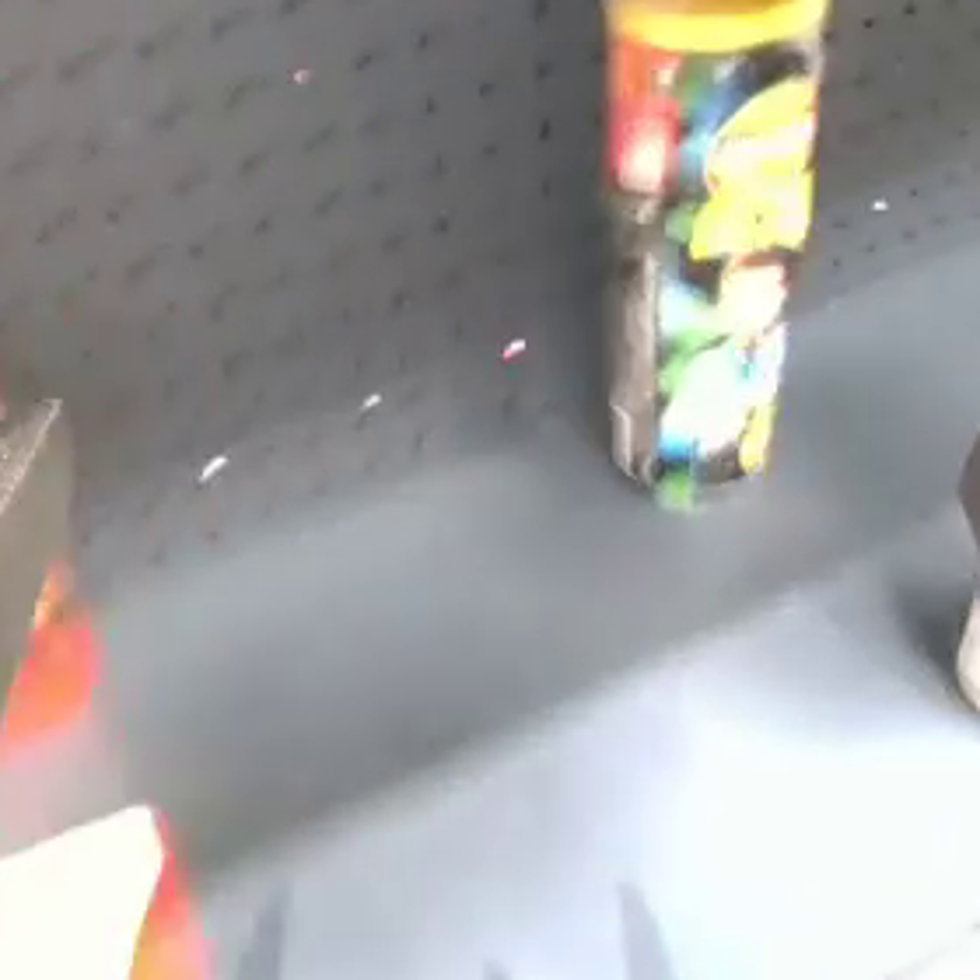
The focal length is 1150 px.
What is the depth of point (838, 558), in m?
0.482
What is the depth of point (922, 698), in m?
0.425
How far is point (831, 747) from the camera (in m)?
0.410
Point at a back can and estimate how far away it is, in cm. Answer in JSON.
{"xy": [715, 225], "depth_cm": 41.2}
